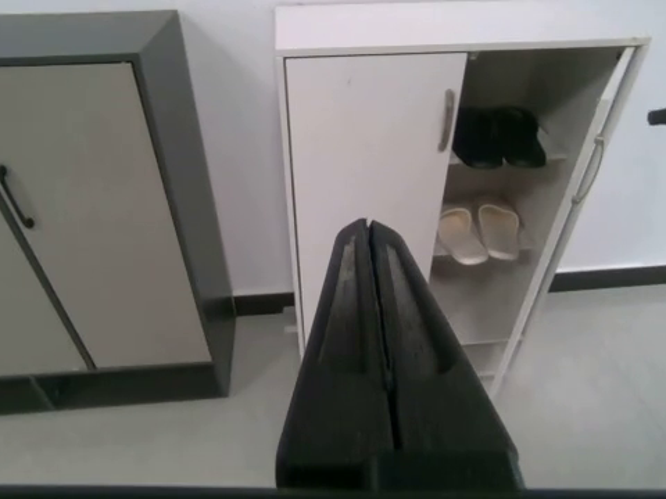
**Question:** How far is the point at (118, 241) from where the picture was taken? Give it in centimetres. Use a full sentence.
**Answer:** The z-distance from the camera to the point at (118, 241) is 75.0 cm.

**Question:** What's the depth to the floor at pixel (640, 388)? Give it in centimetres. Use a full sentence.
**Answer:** Along the camera's viewing axis, the floor at pixel (640, 388) is 107.9 cm out.

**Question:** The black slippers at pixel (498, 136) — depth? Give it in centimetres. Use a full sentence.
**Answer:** The black slippers at pixel (498, 136) is at a depth of 81.5 cm.

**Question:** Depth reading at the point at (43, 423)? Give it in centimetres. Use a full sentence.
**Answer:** The point at (43, 423) has a depth from the camera of 102.1 cm.

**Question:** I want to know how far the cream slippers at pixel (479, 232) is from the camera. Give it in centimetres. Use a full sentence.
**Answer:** Relative to the camera, the cream slippers at pixel (479, 232) sits at a depth of 95.0 cm.

